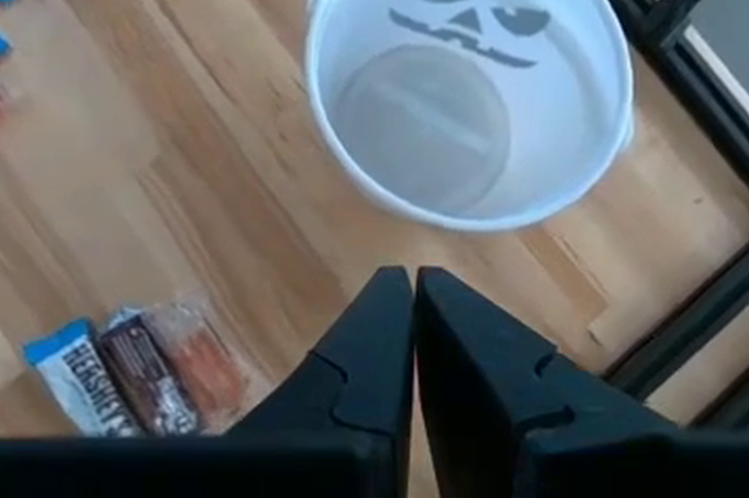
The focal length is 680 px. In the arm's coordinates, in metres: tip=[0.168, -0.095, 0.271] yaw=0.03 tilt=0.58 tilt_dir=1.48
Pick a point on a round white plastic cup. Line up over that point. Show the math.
Round white plastic cup: pixel (471, 101)
Where the gripper would land: (337, 317)
Error right in the image: about 0.082 m
Error up in the image: about 0.131 m
Image right, in the arm's axes = (cos(yaw), sin(yaw)) = (cos(0.03), sin(0.03)) = (1.000, 0.030)
Image up, in the arm's axes = (-sin(yaw), cos(yaw)) = (-0.030, 1.000)
Move = error right * image right + error up * image up = 0.082 * (1.000, 0.030) + 0.131 * (-0.030, 1.000) = (0.078, 0.133) m
Target = tip + move = (0.168, -0.095) + (0.078, 0.133) = (0.246, 0.038) m
Distance to move = sqrt(0.078^2 + 0.133^2) = 0.154 m
Lined up to begin with (within 0.02 m)? 0.154 >= 0.02, so no
